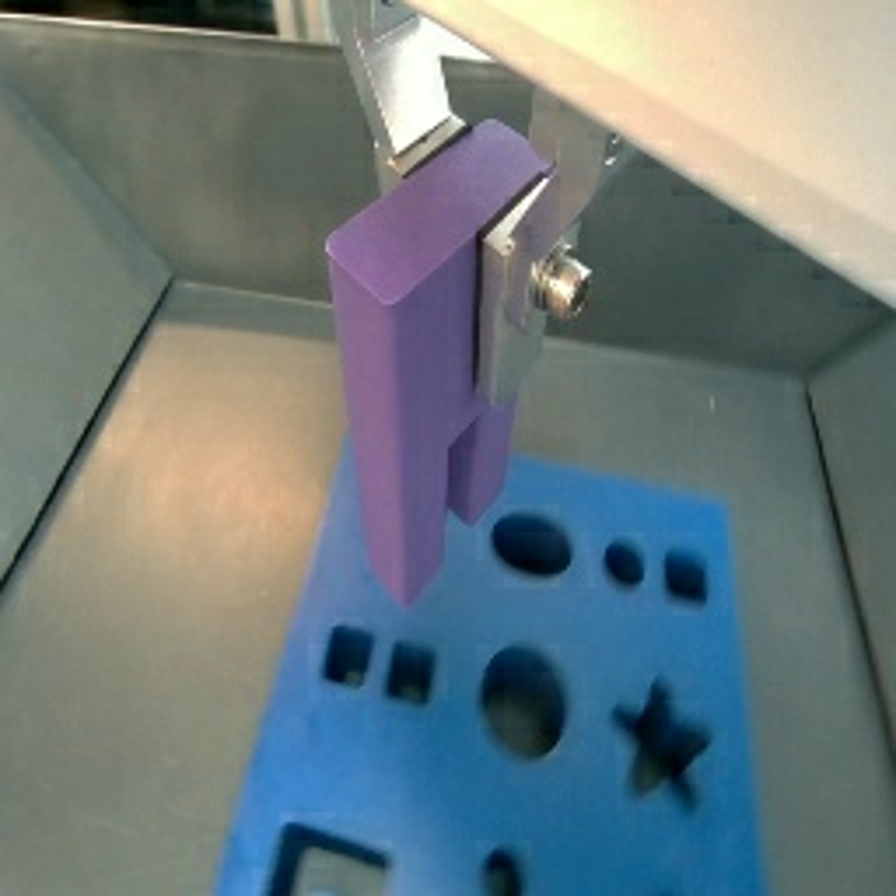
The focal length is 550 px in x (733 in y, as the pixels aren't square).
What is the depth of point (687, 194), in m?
0.378
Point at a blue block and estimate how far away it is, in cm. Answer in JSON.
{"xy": [537, 726], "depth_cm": 30.1}
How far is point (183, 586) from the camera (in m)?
0.349
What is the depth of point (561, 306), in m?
0.115
